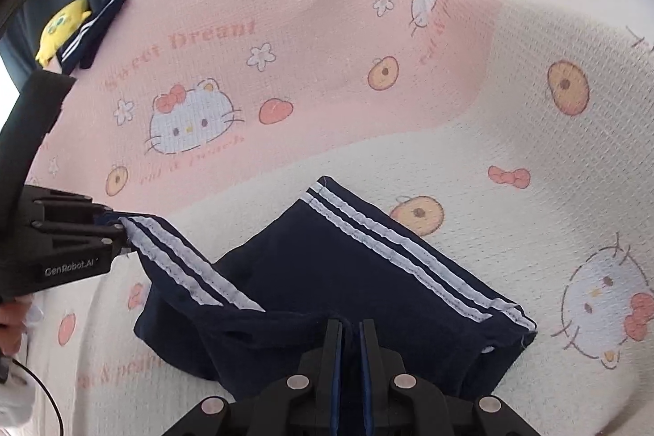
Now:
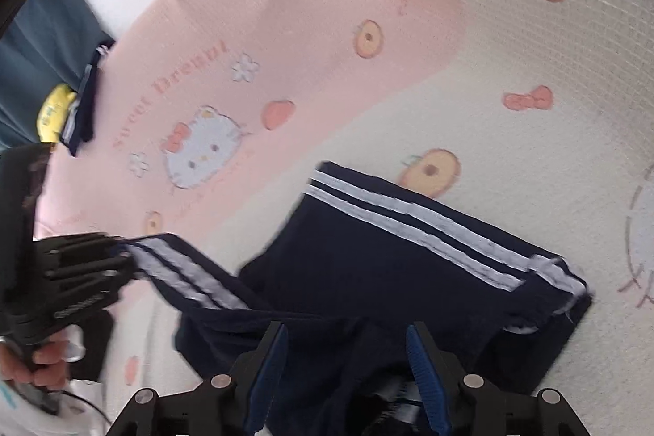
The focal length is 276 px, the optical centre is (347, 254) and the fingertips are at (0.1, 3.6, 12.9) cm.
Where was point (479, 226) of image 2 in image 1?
[456, 268]
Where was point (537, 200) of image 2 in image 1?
[500, 259]
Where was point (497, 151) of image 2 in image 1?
[475, 212]
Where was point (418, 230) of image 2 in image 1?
[407, 260]
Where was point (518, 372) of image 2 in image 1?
[477, 380]
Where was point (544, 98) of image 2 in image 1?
[522, 179]
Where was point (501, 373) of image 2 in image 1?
[464, 378]
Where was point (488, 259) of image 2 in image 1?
[460, 295]
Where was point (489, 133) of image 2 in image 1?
[471, 196]
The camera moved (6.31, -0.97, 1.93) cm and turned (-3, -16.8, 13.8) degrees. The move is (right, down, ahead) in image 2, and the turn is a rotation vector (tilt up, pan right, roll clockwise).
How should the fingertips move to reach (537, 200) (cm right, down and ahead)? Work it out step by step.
Same point in image 1: (500, 259)
Lens distortion: too large to triangulate
Depth by eye ≈ 15.9 cm
Right of the camera ≈ 13.5 cm
Down from the camera ≈ -3.9 cm
From the fingertips = (right, down, depth) - fingertips = (13.5, -3.9, 15.9) - (0.1, 3.6, 12.9) = (13.4, -7.5, 3.0) cm
Is that point where the fingertips would close? no
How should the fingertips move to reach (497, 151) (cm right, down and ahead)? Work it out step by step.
Same point in image 1: (475, 212)
Lens distortion: too large to triangulate
Depth by eye ≈ 19.4 cm
Right of the camera ≈ 12.6 cm
Down from the camera ≈ -8.6 cm
From the fingertips = (right, down, depth) - fingertips = (12.6, -8.6, 19.4) - (0.1, 3.6, 12.9) = (12.5, -12.2, 6.5) cm
Is that point where the fingertips would close? no
